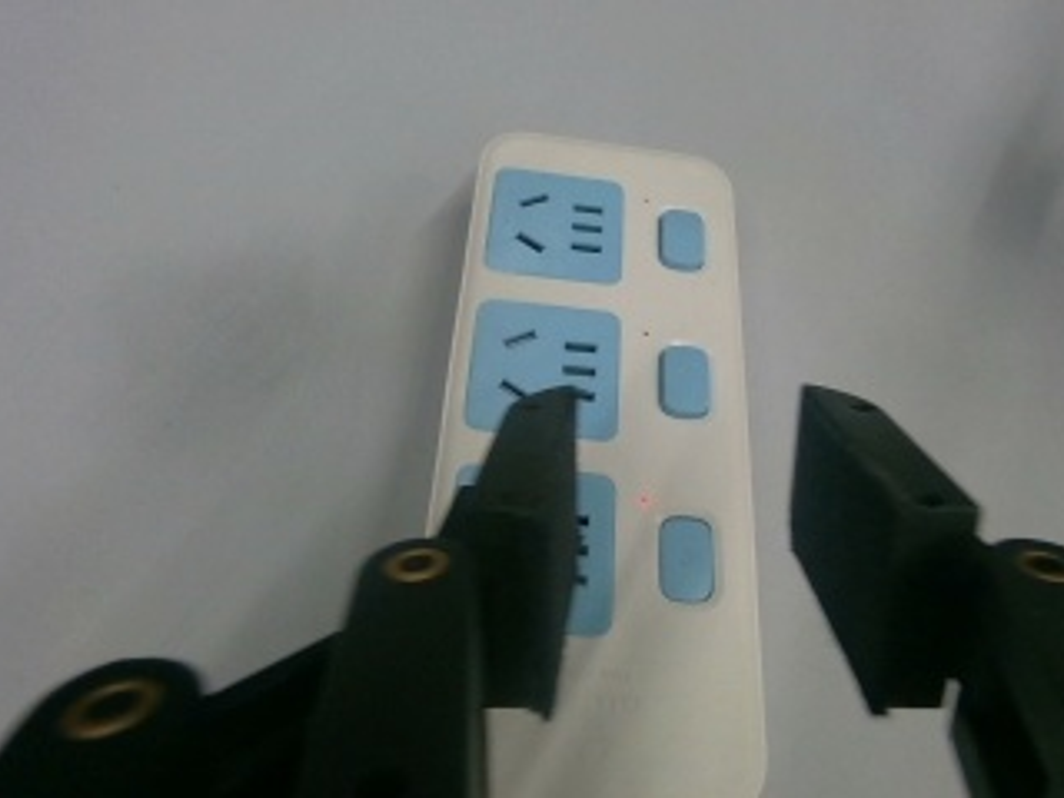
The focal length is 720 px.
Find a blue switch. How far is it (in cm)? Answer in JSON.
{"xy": [686, 540], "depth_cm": 15.3}
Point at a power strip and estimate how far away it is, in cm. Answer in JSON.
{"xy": [600, 287], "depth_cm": 17.8}
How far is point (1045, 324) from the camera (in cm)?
23.3
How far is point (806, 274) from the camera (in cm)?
22.6
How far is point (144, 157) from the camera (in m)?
0.208
